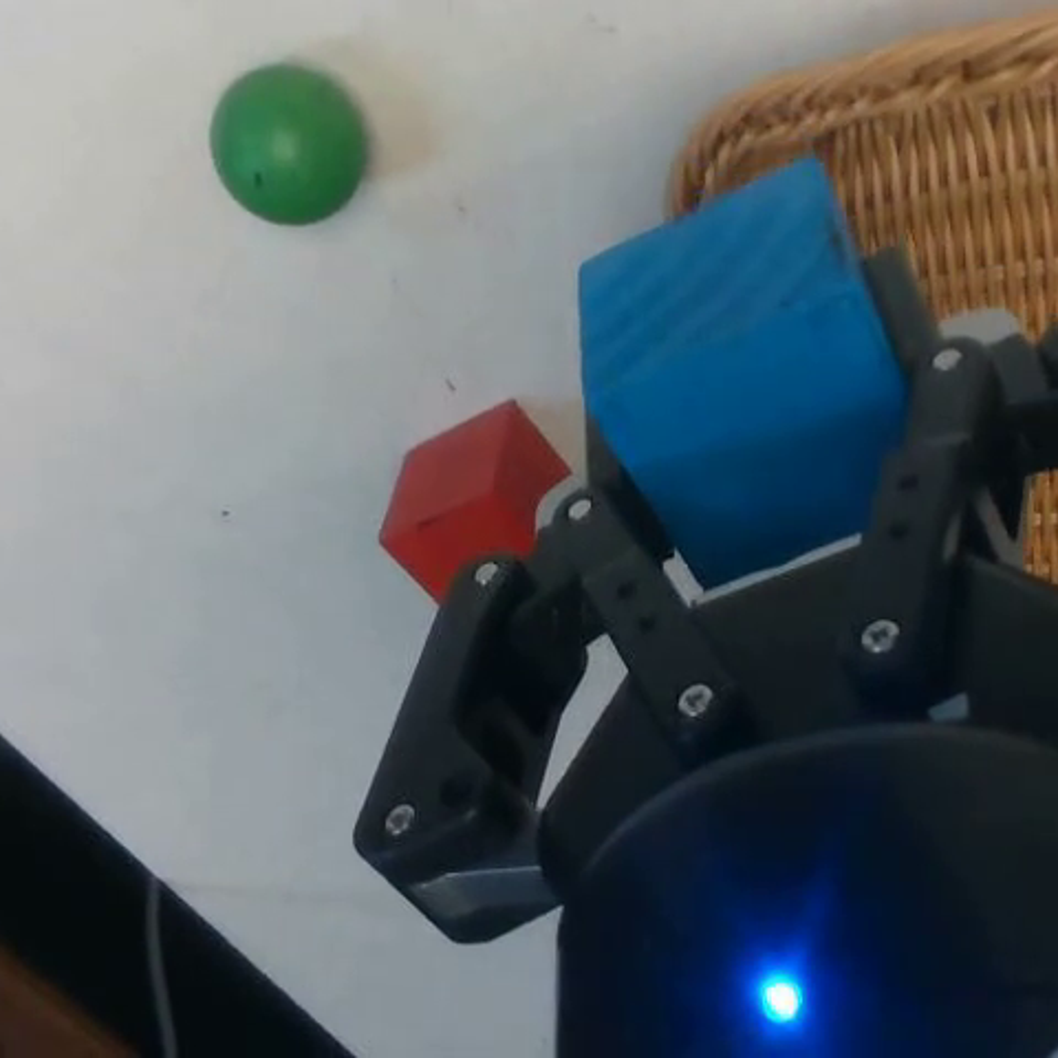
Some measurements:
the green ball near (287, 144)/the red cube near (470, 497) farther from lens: the red cube
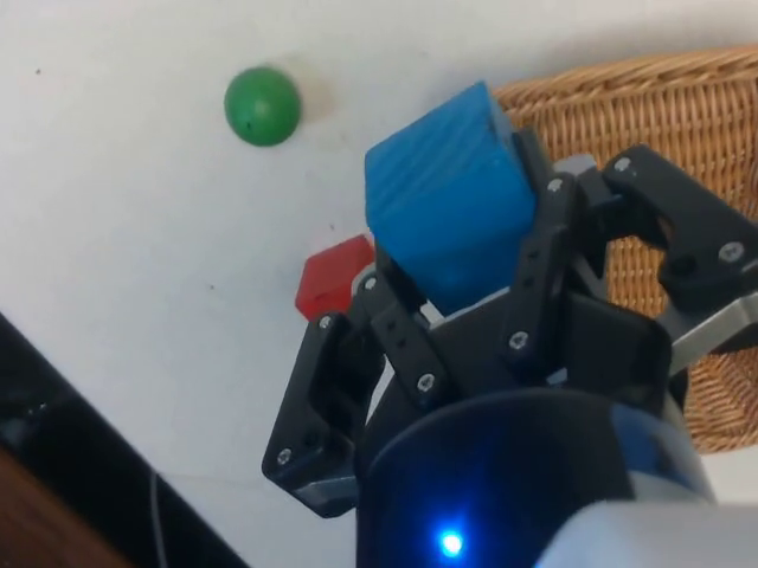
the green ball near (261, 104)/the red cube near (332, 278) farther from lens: the red cube
